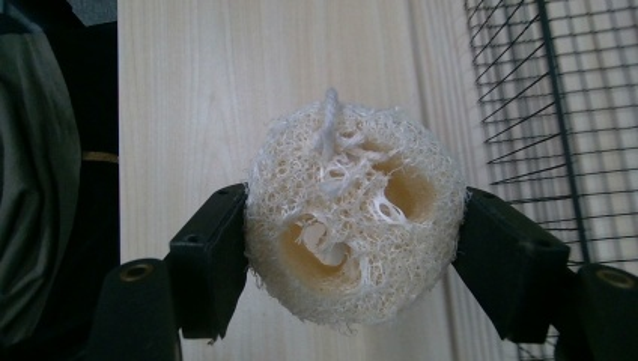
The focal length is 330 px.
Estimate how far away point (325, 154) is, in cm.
8.2
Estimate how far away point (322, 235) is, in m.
0.08
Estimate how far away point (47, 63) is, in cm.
32.2
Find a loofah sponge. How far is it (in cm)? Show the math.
Location: (355, 203)
Edges: (319, 322), (383, 109)
Span in pixels = sqrt((383 - 319)^2 + (322 - 109)^2) = 222 px
True span ≈ 5.8 cm
Distance = focal length * true span / span in pixels = 330 * 5.8 / 222 = 8.6 cm
